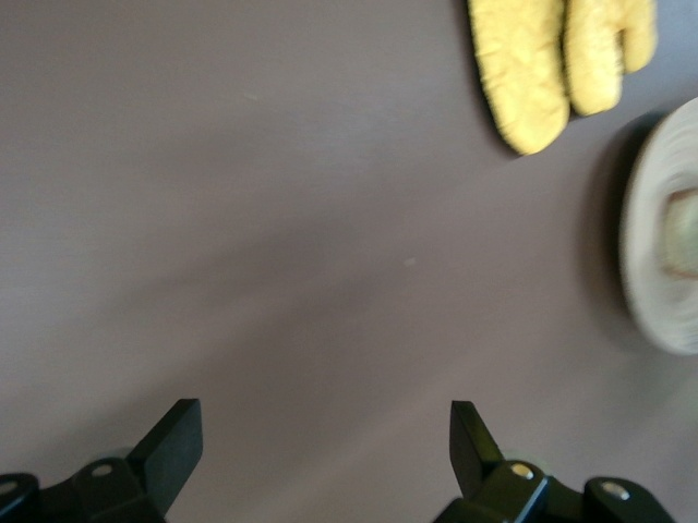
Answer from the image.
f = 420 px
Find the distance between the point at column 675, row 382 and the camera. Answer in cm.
approximately 57.5 cm
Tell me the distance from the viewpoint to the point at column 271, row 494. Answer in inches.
approximately 12.7 in
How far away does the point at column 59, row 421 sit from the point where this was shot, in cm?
approximately 25.6 cm
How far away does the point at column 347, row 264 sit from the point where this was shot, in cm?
approximately 33.4 cm
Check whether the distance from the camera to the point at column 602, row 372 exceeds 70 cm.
no
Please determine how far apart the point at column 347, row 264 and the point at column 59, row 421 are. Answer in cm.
approximately 21.5 cm
